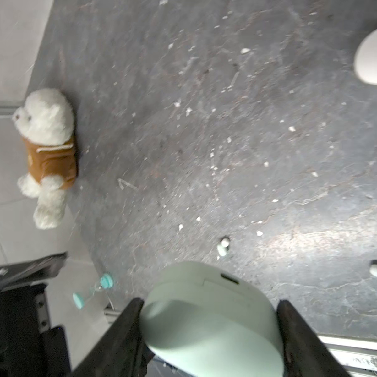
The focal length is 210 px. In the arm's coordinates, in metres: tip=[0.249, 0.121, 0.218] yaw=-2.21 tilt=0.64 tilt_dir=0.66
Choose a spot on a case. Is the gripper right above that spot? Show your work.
Case: at (209, 326)
Spot straight below the gripper: (208, 310)
Offset right in the image ≈ 0.010 m
Offset up in the image ≈ 0.010 m (measured in the arm's xy plane; from this camera angle, the point appears below the landing spot)
Image right, in the arm's axes = (cos(yaw), sin(yaw)) = (cos(-2.21), sin(-2.21)) = (-0.597, -0.803)
Image up, in the arm's axes = (-sin(yaw), cos(yaw)) = (0.803, -0.597)
Move = offset right × image right + offset up × image up = 0.010 × (-0.597, -0.803) + 0.010 × (0.803, -0.597) = (0.002, -0.014) m
Target = tip + move = (0.249, 0.121) + (0.002, -0.014) = (0.251, 0.107) m
Distance to move = √(0.002² + (-0.014)²) = 0.014 m
Lined up (within 0.02 m)? 0.014 < 0.02, so yes
